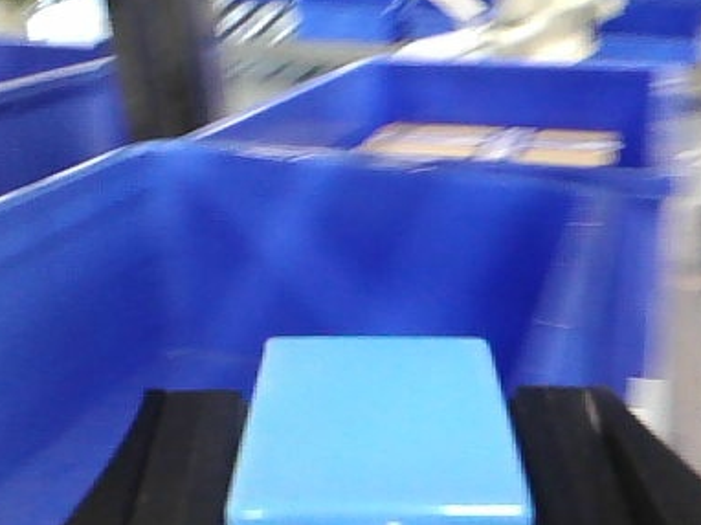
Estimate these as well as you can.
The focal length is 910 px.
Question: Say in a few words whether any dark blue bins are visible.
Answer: Yes, there are.

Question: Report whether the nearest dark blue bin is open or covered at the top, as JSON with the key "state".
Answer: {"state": "open"}

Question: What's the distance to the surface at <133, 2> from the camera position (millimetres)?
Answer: That's 869 millimetres.

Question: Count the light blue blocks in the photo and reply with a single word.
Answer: One

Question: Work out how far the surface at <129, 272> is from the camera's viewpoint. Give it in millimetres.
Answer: Close to 609 millimetres.

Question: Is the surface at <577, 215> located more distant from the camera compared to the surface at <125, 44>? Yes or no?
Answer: No

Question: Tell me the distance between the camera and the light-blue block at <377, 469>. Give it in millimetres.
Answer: It's about 99 millimetres away.

